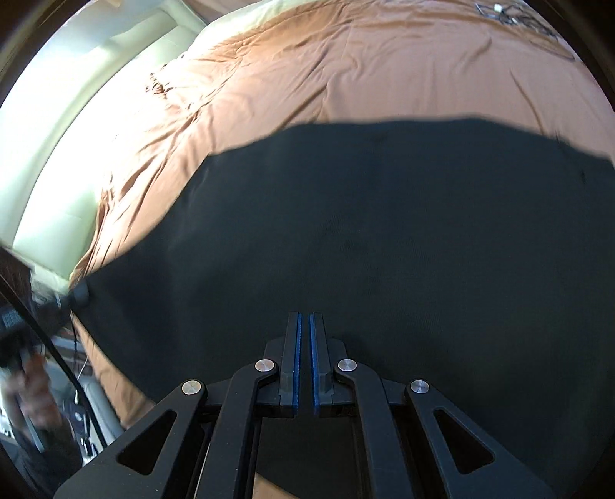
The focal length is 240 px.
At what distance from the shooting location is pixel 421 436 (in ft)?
0.158

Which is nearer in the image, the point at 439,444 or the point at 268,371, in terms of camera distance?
the point at 439,444

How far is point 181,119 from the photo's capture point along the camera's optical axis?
1.672ft

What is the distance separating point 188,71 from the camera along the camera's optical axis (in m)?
0.556

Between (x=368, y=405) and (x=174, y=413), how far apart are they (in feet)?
0.191

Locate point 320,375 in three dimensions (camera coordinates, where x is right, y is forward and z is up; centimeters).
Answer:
(0.8, 7.6, -3.8)

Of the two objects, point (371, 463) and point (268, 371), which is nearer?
point (371, 463)

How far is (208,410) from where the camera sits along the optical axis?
64mm

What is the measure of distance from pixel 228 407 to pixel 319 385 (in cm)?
3.1

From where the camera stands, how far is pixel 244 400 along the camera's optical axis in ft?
0.208

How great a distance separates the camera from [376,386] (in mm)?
67

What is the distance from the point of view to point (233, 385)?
0.070 meters

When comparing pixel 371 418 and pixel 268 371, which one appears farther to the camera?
pixel 268 371

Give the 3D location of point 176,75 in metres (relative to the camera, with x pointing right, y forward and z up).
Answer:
(-0.422, 0.575, 0.654)

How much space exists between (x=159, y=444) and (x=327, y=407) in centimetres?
5.5

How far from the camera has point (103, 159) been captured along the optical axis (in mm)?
589

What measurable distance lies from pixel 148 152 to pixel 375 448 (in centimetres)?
76.8

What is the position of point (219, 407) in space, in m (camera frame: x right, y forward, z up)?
(-0.025, 0.065, -0.047)

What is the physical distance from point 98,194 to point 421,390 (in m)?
0.960

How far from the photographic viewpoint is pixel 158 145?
0.534m

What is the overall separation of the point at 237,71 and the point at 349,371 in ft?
2.576
